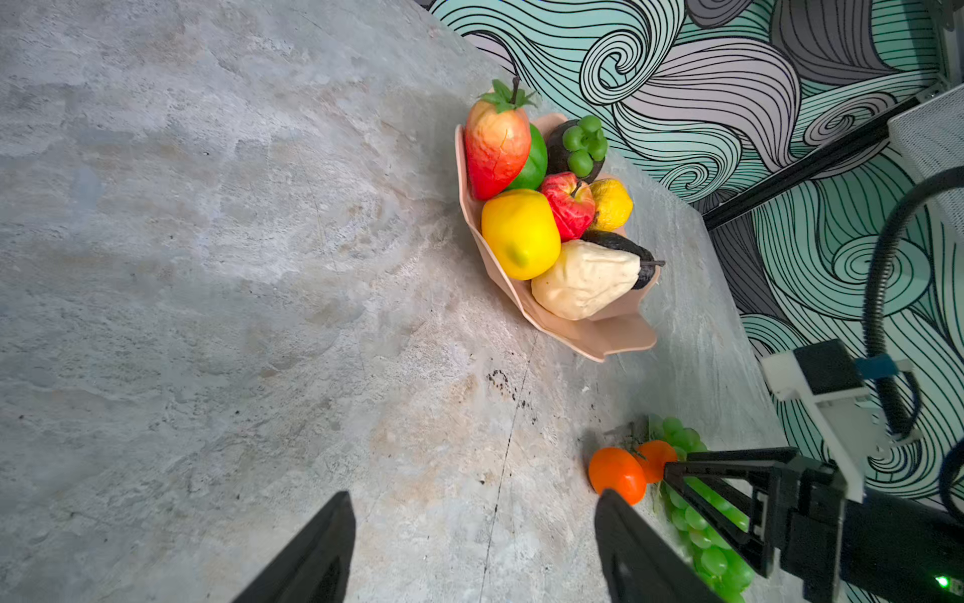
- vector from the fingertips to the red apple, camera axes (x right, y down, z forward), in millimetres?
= (86, -150, 216)
